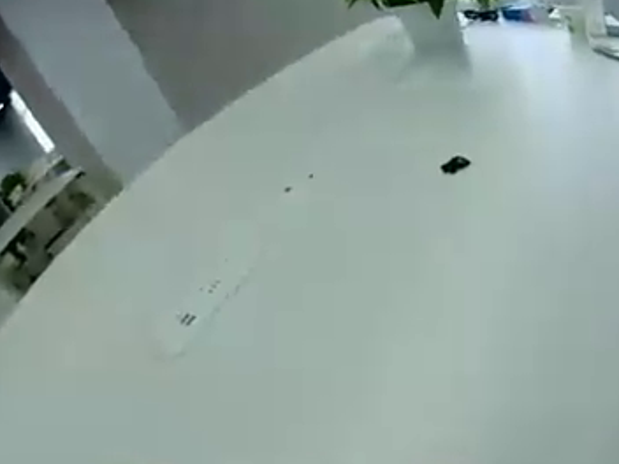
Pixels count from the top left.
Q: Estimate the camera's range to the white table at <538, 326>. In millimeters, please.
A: Approximately 205mm.
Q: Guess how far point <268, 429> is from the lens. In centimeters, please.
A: I'd estimate 21.8cm.
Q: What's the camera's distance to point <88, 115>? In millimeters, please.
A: I'd estimate 2056mm.
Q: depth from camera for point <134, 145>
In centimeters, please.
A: It's about 233.6cm away.
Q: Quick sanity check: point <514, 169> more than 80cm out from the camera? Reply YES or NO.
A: NO.
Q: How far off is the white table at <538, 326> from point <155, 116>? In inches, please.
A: Approximately 106.4in.
